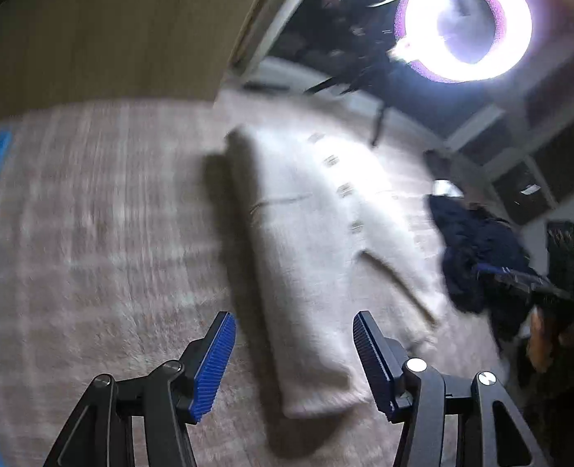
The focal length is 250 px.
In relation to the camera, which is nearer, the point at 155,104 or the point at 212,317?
the point at 212,317

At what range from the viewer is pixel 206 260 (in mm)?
211

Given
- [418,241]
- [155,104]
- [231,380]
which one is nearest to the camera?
[231,380]

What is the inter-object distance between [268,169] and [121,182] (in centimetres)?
14.5

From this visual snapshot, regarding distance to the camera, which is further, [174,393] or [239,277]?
[239,277]

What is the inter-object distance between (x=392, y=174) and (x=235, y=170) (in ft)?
1.094

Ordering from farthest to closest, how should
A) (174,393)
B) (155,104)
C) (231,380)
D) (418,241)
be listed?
(418,241)
(155,104)
(231,380)
(174,393)

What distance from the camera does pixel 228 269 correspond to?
0.217m

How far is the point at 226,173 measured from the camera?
0.869 feet

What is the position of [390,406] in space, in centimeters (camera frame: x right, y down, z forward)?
(3.2, 5.3, 6.0)

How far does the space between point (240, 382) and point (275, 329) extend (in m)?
0.054

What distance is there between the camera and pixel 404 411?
56 millimetres

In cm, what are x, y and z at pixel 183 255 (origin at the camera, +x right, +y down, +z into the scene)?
(-8.8, 1.8, 20.2)

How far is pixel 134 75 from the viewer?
233 mm

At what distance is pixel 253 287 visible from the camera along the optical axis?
220mm

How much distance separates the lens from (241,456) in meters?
0.140

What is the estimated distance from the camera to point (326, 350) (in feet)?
0.542

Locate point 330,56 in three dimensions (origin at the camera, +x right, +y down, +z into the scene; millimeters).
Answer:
(88, -377, 435)

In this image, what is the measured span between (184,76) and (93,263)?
25.7cm

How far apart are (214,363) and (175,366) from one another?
1.8 centimetres

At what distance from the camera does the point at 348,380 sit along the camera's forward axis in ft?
0.515

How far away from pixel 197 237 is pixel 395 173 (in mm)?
406

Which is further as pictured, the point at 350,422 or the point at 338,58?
the point at 338,58
